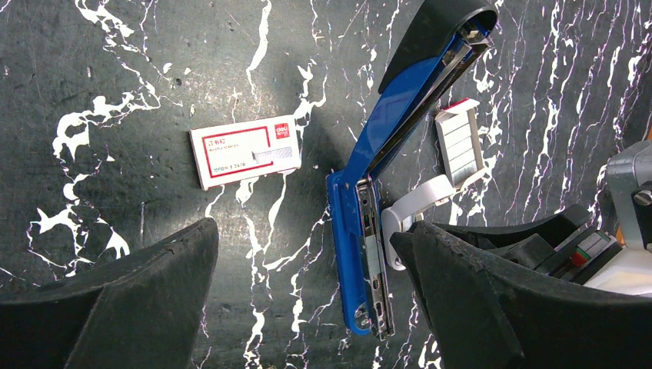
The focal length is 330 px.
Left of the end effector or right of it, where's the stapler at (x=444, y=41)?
right
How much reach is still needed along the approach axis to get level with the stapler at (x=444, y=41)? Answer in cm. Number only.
5.8
